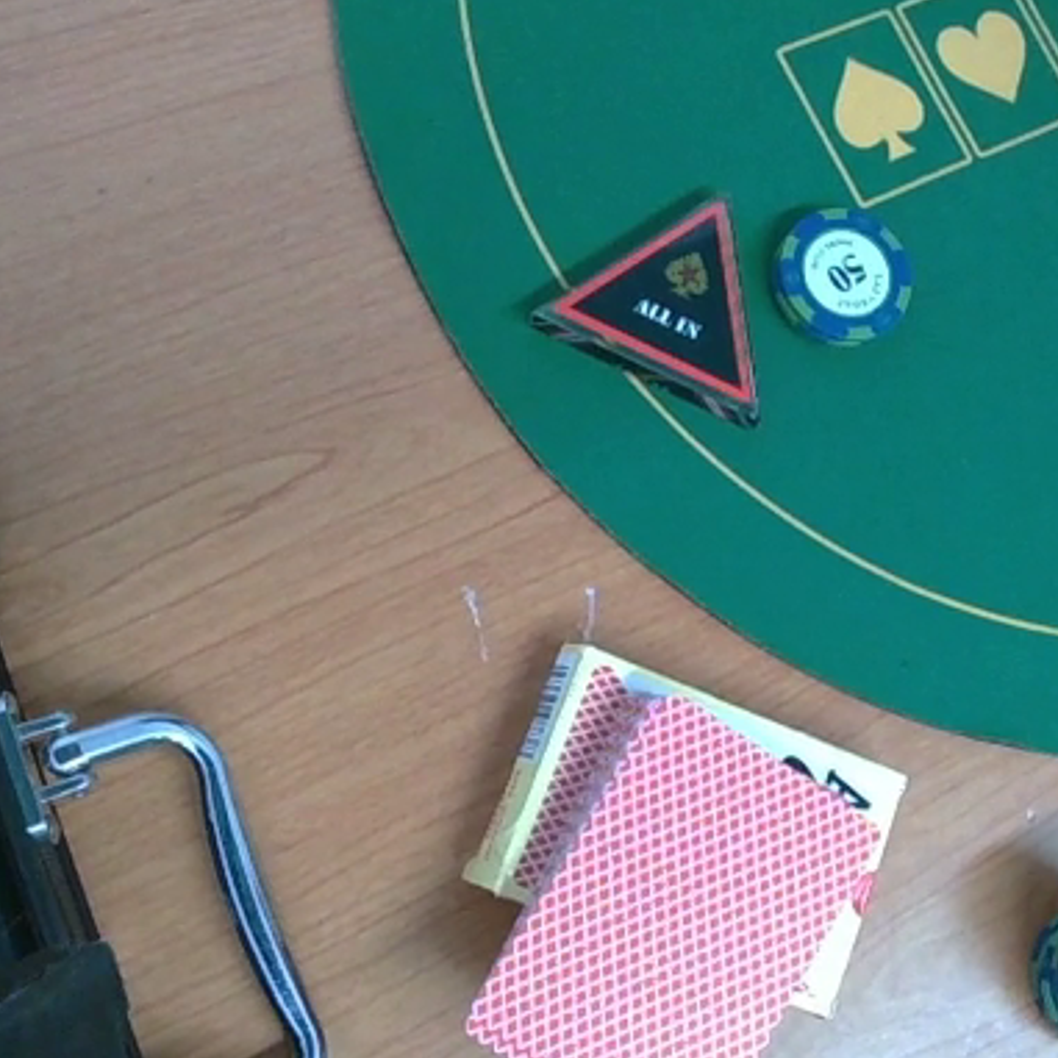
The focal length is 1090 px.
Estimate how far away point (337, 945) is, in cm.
27.0
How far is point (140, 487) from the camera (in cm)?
27.6
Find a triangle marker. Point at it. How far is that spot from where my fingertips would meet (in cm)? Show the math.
Where the fingertips would meet: pixel (625, 1015), depth ≈ 9.5 cm
Triangle marker: pixel (662, 312), depth ≈ 29.7 cm
Forward = object depth − fingertip depth = 29.7 − 9.5 = 20.2 cm
Right of the fingertips ≈ 1.2 cm
Down from the fingertips ≈ -12.0 cm
Total distance = √(forward² + right² + down²) = √(20.2² + 1.2² + (-12.0)²) = 23.5 cm
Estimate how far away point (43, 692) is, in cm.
26.5
